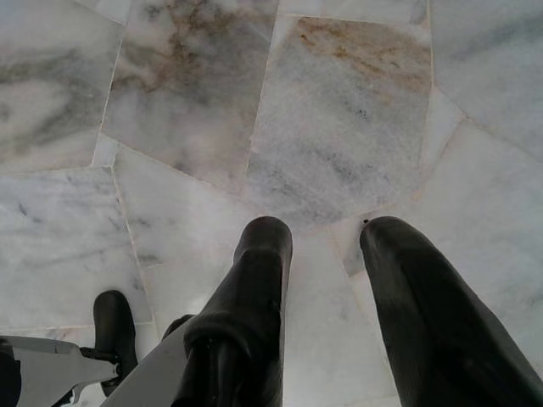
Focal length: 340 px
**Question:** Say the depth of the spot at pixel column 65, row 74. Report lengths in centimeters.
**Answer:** Approx. 68.7 cm

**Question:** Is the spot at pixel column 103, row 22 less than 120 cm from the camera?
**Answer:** Yes

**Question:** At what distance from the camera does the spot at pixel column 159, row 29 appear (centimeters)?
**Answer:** Approx. 67.5 cm

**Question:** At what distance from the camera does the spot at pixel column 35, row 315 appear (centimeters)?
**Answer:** Approx. 65.4 cm

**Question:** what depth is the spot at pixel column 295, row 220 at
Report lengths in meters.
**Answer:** Approx. 0.630 m

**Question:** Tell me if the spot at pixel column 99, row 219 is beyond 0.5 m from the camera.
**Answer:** Yes

